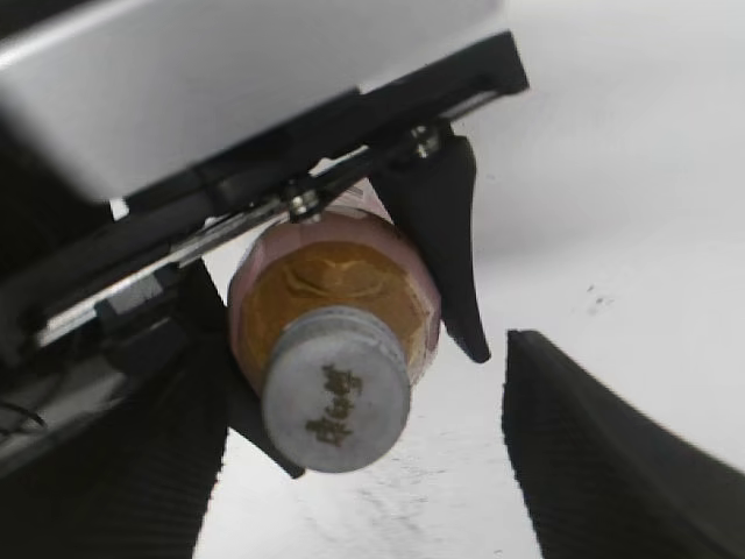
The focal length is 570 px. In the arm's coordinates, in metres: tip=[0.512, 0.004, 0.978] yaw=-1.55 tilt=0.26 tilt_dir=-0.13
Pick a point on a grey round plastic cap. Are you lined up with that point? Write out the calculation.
Grey round plastic cap: pixel (334, 403)
Going straight down, the gripper lands at: (369, 378)
Gap right in the image ~ -0.007 m
Gap up in the image ~ 0.002 m
Image right, in the arm's axes = (cos(yaw), sin(yaw)) = (cos(-1.55), sin(-1.55)) = (0.021, -1.000)
Image up, in the arm's axes = (-sin(yaw), cos(yaw)) = (1.000, 0.021)
Move = gap right * image right + gap up * image up = -0.007 * (0.021, -1.000) + 0.002 * (1.000, 0.021) = (0.002, 0.007) m
Target = tip + move = (0.512, 0.004) + (0.002, 0.007) = (0.514, 0.011) m
Length of the move = sqrt(0.002**2 + 0.007**2) = 0.007 m
Lined up (within 0.02 m)? 0.007 < 0.02, so yes
